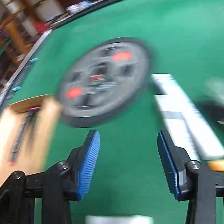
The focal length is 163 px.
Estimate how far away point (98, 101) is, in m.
0.271
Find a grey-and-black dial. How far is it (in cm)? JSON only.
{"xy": [103, 82], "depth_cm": 29.5}
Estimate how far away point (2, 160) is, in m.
0.280
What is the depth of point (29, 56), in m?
0.614
